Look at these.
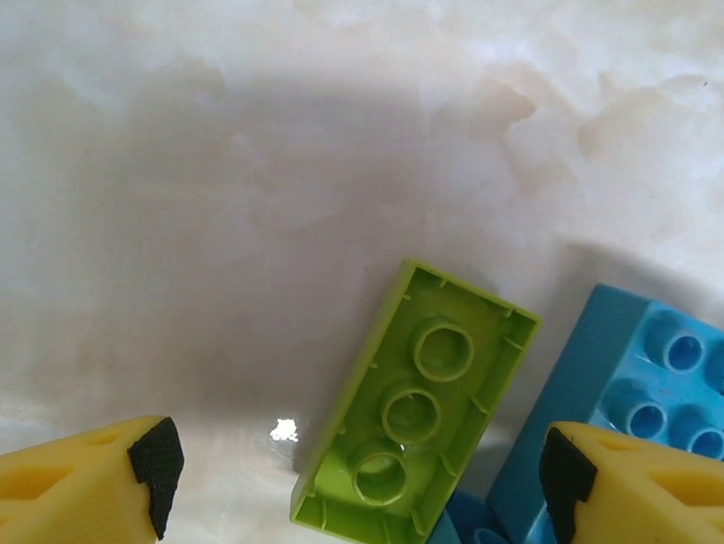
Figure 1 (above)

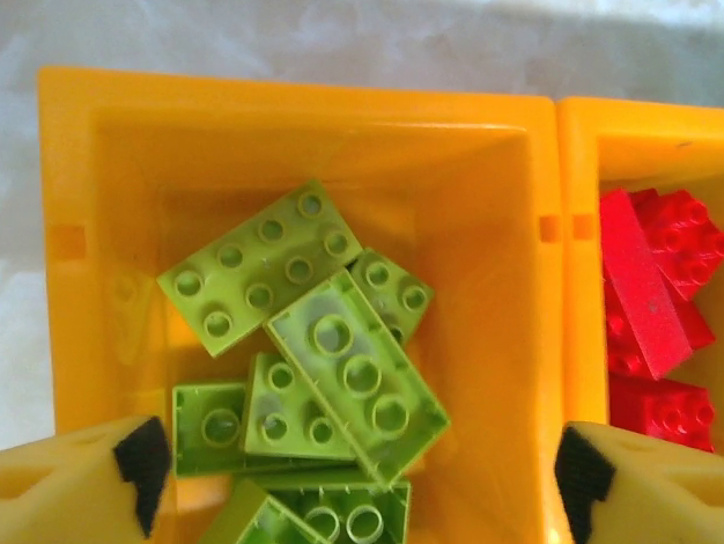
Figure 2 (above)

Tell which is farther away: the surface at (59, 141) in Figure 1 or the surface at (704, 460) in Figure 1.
The surface at (59, 141) in Figure 1
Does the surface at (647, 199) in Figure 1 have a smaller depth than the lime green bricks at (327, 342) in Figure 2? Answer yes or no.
Yes
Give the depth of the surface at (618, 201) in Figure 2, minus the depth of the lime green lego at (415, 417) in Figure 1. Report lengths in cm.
4.4 cm
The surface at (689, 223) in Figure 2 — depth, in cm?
17.1 cm
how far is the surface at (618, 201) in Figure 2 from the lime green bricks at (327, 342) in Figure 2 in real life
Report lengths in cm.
10.5 cm
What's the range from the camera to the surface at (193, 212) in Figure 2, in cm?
16.5 cm
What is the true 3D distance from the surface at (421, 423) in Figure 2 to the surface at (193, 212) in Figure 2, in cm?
10.9 cm
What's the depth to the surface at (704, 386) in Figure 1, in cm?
10.0 cm
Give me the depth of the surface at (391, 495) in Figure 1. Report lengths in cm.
10.4 cm
